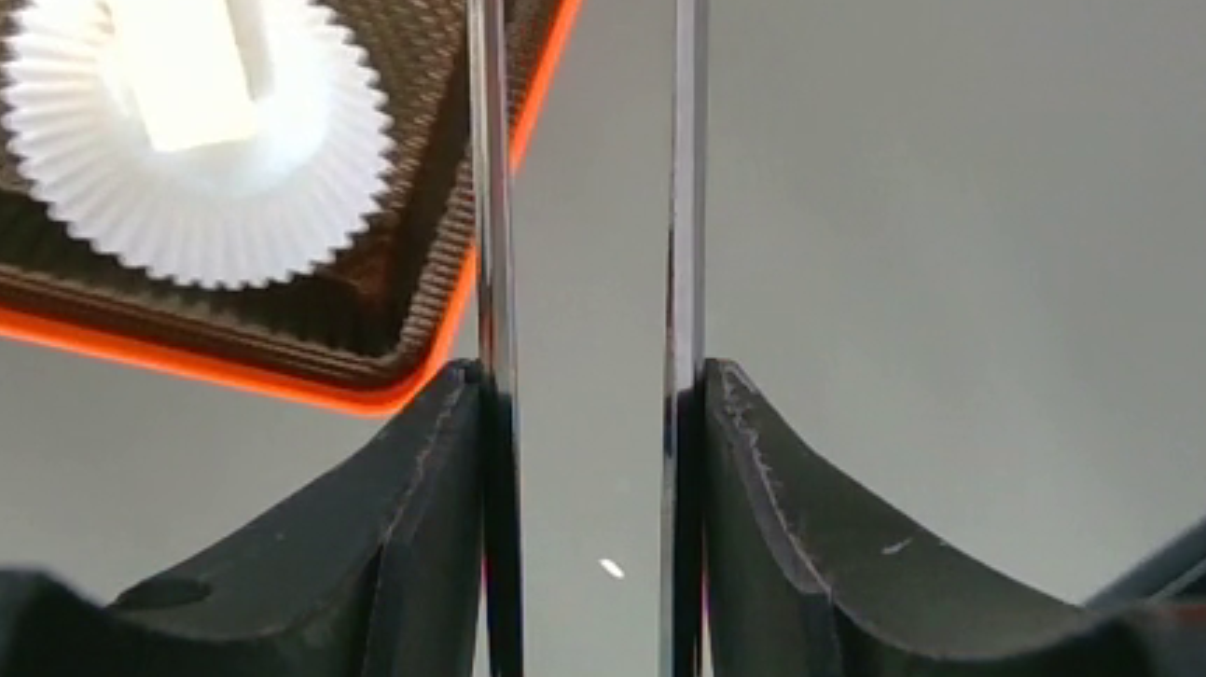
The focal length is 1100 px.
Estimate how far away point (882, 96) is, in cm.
28.9
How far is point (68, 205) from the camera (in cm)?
21.6
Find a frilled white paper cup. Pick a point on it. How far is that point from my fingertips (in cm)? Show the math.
Where the fingertips would meet: at (592, 388), depth ≈ 14.9 cm
Frilled white paper cup: at (256, 211), depth ≈ 22.7 cm
Forward = object depth − fingertip depth = 22.7 − 14.9 = 7.8 cm
Right of the fingertips ≈ -6.9 cm
Down from the fingertips ≈ -2.7 cm
Total distance = √(forward² + right² + down²) = √(7.8² + (-6.9)² + (-2.7)²) = 10.8 cm
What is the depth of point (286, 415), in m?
0.278
